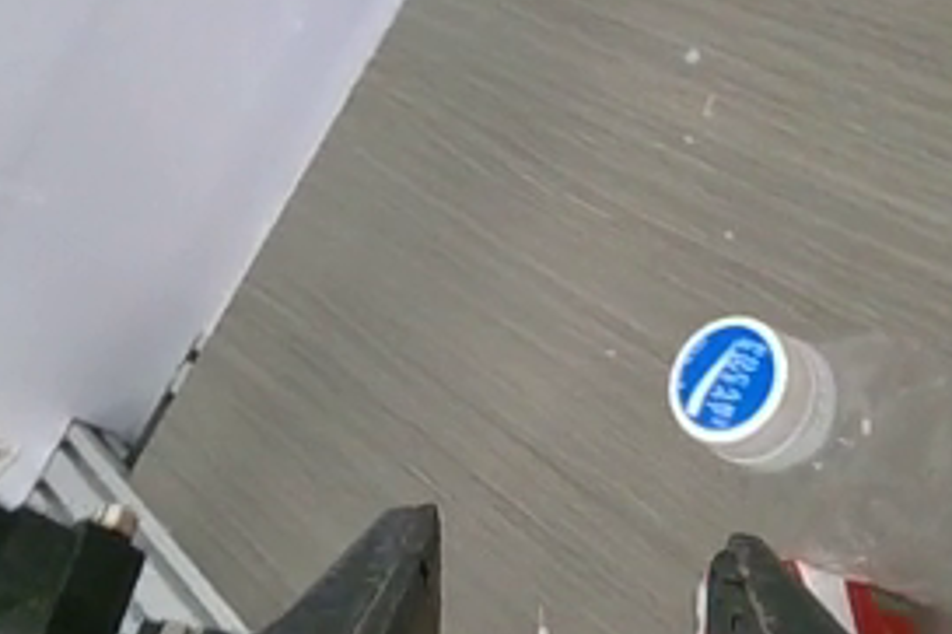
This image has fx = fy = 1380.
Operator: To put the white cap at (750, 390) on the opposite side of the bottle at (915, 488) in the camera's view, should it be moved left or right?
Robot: right
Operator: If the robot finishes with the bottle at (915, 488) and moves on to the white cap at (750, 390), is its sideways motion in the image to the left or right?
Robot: left
